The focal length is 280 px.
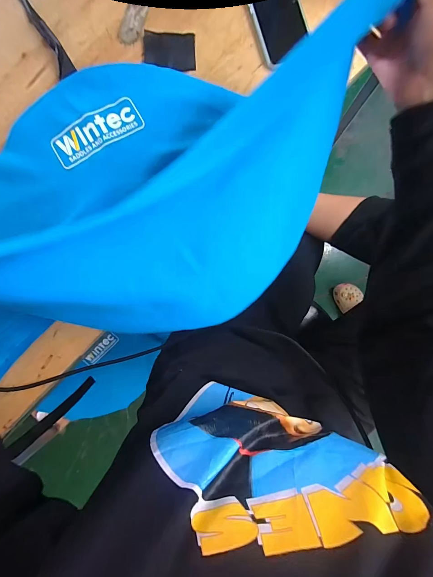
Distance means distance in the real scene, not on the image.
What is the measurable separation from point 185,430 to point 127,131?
37.6cm

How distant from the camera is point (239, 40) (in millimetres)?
422

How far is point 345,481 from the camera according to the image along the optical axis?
19.2cm

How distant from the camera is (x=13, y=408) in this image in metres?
0.40

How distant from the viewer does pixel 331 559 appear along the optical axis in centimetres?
14.6

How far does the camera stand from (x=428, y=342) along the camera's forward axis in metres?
0.27

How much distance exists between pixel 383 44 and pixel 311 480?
38.2 centimetres

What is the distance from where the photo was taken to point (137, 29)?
0.42 meters

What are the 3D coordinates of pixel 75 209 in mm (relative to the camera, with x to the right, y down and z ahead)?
(-190, -106, 372)

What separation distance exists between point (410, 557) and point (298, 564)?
0.198 ft

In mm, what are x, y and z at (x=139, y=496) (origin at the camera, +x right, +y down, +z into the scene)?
(-52, 140, 185)

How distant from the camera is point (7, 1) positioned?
41.6 centimetres

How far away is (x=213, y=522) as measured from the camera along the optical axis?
171mm

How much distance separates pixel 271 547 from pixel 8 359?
1.298 ft

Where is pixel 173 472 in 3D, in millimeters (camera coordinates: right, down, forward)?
(-31, 132, 198)

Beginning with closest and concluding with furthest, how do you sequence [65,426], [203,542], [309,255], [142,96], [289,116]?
[203,542] → [289,116] → [142,96] → [309,255] → [65,426]

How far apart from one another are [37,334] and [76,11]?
493 millimetres

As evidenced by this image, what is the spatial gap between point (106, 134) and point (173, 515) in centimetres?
42.3

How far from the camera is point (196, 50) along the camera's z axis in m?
0.42

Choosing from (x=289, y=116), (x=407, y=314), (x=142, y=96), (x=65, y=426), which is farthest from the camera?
(x=65, y=426)

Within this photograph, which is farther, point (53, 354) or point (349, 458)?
point (53, 354)

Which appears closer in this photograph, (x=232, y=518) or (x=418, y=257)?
(x=232, y=518)

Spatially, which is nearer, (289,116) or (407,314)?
(289,116)
